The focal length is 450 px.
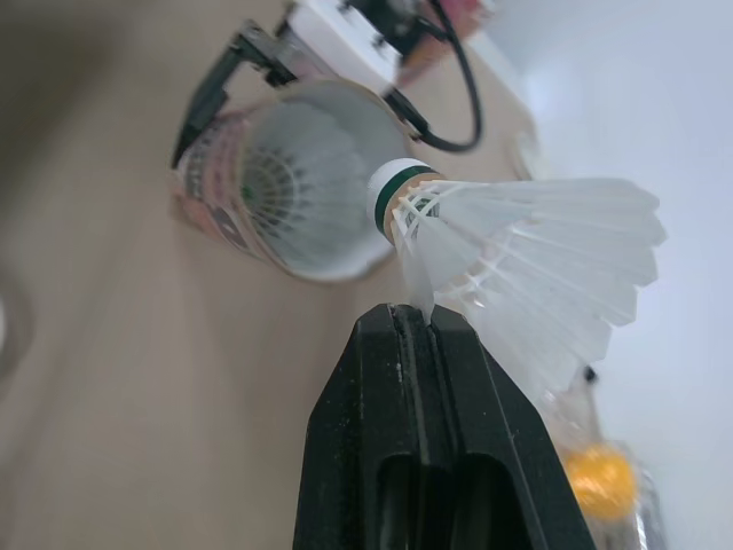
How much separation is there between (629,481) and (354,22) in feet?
1.67

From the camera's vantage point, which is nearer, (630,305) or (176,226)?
(630,305)

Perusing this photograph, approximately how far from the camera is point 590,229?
107 millimetres

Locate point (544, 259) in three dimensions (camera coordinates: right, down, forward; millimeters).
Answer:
(43, -4, 110)

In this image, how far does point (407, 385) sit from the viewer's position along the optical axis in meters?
0.07

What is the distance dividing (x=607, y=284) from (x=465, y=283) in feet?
0.11

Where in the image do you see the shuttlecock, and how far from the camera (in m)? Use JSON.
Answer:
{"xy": [526, 265], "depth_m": 0.111}

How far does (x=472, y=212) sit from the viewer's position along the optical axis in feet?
0.34

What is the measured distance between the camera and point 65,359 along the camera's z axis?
0.20 meters

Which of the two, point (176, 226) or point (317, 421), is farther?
point (176, 226)

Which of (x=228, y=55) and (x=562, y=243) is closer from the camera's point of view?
(x=562, y=243)

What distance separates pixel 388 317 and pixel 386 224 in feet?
0.15

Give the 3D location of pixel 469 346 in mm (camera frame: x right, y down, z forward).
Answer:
(16, 11, 72)

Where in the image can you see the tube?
(218, 189)

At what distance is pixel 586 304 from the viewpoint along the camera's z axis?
0.11 metres

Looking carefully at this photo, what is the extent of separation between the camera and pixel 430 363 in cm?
7.0

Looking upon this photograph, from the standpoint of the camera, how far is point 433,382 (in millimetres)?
67

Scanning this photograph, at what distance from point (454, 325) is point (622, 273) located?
2.23 inches

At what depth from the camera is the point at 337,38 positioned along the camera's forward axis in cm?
17.5
